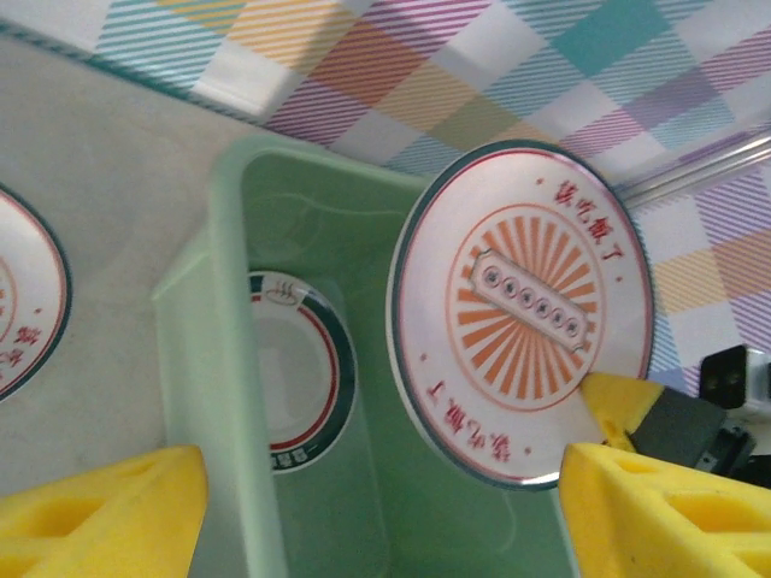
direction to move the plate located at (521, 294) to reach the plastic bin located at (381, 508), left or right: left
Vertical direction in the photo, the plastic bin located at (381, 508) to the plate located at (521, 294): up.
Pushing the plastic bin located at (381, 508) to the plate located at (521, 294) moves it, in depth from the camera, closer
